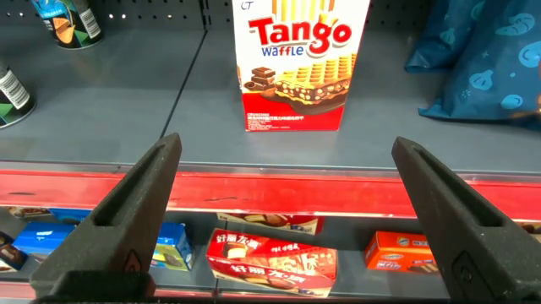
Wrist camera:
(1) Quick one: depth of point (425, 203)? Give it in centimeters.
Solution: approximately 9.7 centimeters
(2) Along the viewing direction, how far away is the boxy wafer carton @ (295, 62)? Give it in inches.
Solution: approximately 9.1 inches
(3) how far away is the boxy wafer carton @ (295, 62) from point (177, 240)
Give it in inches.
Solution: approximately 15.8 inches
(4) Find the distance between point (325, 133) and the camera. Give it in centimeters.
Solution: approximately 28.0 centimeters
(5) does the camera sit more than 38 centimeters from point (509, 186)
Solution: no
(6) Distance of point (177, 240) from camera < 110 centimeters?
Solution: yes
